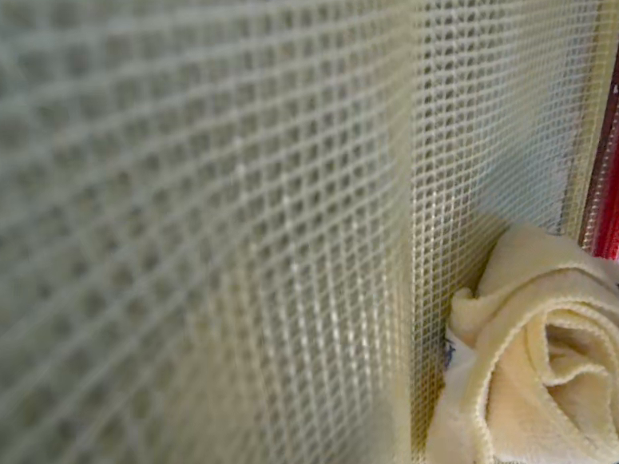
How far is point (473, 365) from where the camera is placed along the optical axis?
5.08 inches

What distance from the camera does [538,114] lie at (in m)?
0.155

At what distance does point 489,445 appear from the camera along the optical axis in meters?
0.133

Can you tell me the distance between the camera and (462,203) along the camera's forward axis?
136 millimetres

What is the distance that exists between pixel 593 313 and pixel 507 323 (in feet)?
0.073

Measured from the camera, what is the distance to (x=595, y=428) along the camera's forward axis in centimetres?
12.4

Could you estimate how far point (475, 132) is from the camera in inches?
5.20

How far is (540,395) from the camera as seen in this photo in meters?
0.126

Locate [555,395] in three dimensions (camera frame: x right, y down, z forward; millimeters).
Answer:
(64, 40, 130)

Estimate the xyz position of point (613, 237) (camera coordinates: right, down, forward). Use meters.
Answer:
(0.131, 0.003, 0.219)

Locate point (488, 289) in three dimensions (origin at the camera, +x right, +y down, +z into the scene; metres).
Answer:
(0.049, 0.015, 0.140)

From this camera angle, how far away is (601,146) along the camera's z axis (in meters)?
0.200

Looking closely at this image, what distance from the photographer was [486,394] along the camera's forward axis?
0.131m
